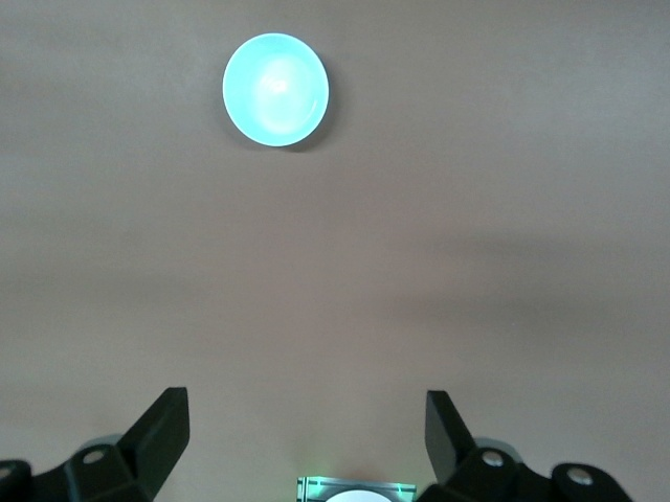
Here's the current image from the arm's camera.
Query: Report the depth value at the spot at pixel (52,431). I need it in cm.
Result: I'd say 64.3 centimeters.
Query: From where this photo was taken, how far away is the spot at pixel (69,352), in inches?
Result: Somewhere near 23.7 inches.
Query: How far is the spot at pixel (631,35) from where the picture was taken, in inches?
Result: I'd say 18.4 inches.
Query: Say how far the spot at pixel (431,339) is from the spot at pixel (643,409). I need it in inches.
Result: That's roughly 13.5 inches.
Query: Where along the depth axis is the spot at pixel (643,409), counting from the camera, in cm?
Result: That's 60.2 centimeters.
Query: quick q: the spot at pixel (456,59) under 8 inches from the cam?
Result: no
